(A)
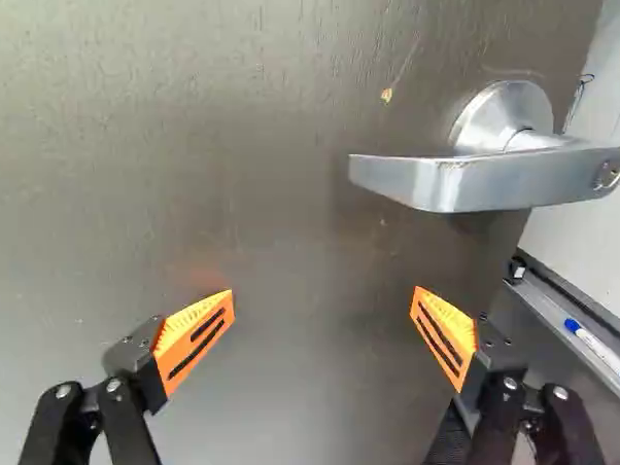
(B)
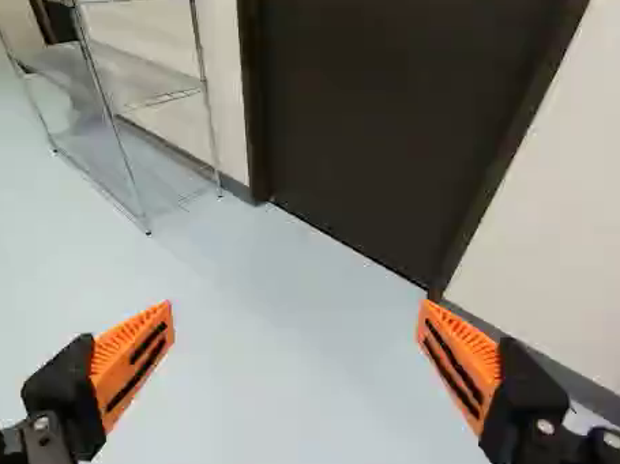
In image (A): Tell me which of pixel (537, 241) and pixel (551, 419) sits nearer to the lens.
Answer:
Pixel (551, 419)
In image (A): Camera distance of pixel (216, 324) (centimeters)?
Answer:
17.0 cm
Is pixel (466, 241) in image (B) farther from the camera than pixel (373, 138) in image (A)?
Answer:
Yes
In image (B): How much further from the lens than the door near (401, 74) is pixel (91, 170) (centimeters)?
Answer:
87.0 cm
